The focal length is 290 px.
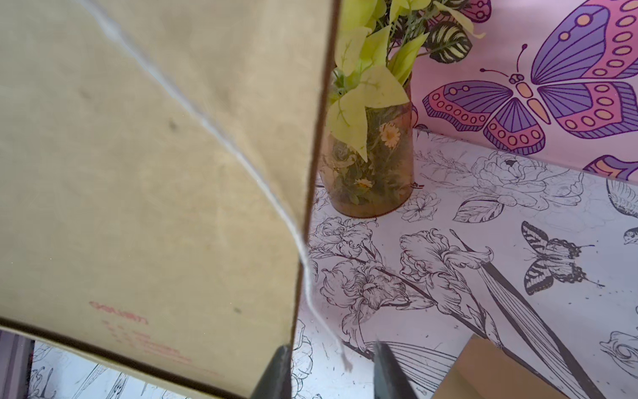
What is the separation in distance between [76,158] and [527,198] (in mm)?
449

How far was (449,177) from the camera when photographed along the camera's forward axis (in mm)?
439

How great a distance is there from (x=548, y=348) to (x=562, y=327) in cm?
2.5

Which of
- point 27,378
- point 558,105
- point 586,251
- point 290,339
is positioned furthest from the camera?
point 27,378

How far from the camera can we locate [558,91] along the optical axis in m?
0.37

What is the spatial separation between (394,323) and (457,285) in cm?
8.2

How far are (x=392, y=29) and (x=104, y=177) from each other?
1.114 feet

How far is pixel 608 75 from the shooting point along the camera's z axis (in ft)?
1.06

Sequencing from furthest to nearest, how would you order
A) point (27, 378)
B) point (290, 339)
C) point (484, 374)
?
point (27, 378) > point (484, 374) > point (290, 339)

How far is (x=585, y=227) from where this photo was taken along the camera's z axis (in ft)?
1.03

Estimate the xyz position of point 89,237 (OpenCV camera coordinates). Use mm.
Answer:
(-82, 13, 106)

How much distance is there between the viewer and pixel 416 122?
59.0cm

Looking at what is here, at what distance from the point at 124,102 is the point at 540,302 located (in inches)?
14.07

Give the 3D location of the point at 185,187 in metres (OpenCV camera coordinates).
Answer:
(-0.038, -0.003, 0.084)

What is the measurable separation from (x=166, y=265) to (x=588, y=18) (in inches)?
18.57

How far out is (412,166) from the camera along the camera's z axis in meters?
0.43

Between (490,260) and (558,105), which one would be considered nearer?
(490,260)

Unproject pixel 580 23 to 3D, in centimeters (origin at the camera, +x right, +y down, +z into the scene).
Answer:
(30.7, -19.2, 32.0)

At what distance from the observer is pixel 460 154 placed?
46.8cm

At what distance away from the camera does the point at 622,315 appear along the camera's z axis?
24.7 centimetres

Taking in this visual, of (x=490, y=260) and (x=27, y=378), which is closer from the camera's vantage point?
(x=490, y=260)

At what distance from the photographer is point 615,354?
231 mm
